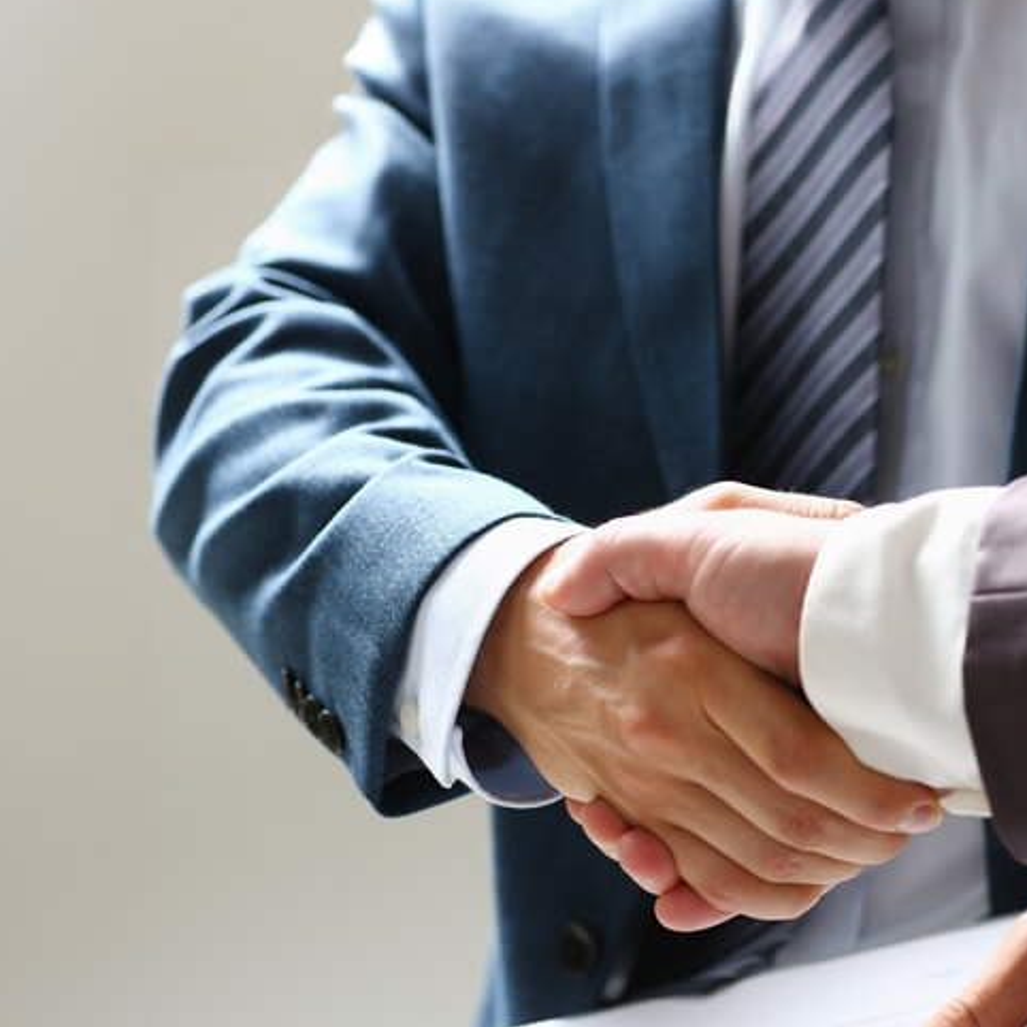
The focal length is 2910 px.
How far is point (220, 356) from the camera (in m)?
1.28
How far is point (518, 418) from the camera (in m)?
1.27
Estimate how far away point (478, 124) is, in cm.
127.3
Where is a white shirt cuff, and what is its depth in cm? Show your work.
Location: (900, 638)
Endpoints: (895, 506), (908, 778)
Apparent size = sqrt((908 - 895)^2 + (778 - 506)^2) = 272 px
Actual size: about 9.5 cm
Distance from the camera = focal length * actual size / apparent size = 2910 * 9.5 / 272 = 101.6 cm
